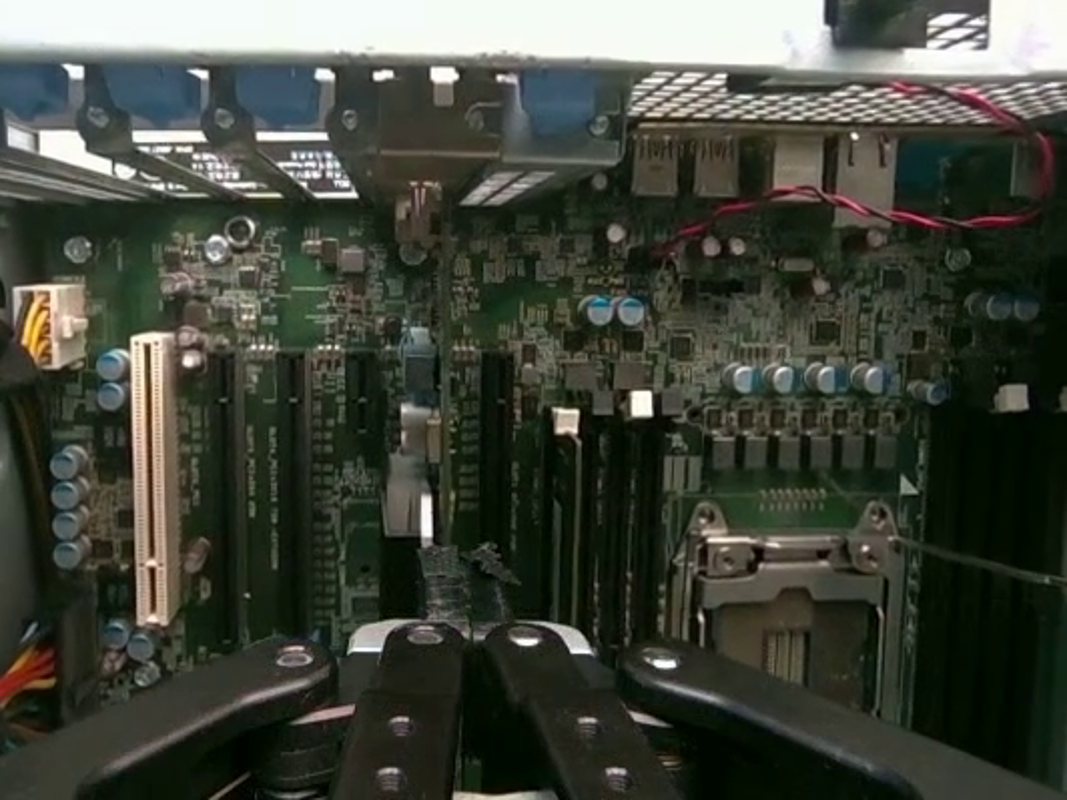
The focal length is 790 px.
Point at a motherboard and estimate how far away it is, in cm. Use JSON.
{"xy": [636, 408], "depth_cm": 22.6}
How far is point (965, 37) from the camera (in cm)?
9.1
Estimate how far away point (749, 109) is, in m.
0.191
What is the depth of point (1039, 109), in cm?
18.5
